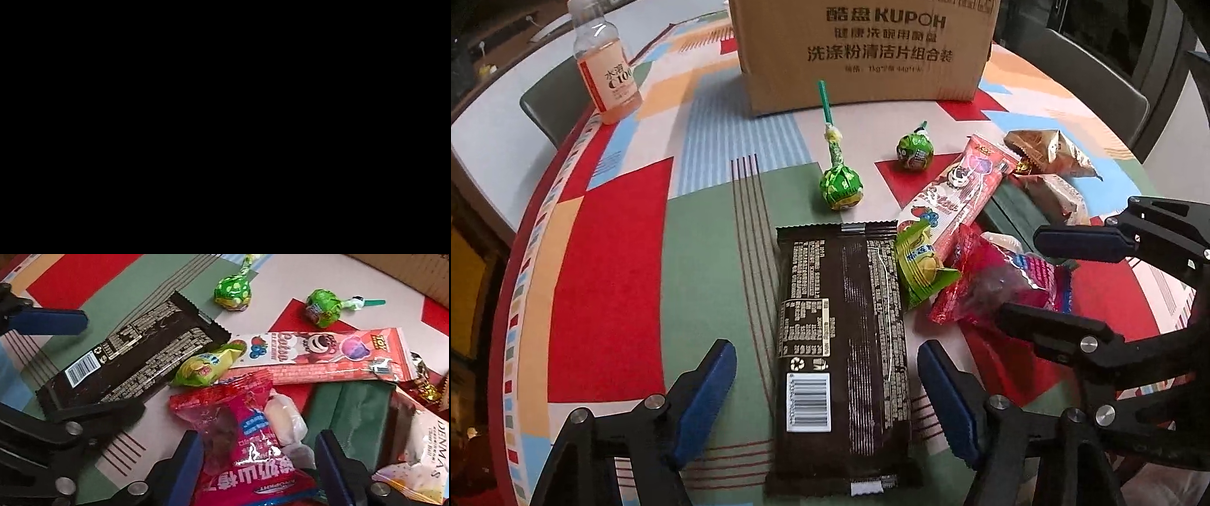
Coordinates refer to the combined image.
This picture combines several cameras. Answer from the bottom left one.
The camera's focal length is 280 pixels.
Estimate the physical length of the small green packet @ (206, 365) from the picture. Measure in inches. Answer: around 1.6 inches
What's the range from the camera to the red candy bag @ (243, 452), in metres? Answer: around 0.115 metres
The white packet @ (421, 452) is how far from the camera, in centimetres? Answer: around 11.3 centimetres
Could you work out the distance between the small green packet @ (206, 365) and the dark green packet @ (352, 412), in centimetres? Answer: around 8.4 centimetres
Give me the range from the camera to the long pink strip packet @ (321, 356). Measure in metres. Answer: around 0.153 metres
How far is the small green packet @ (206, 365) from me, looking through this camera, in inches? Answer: around 5.7 inches
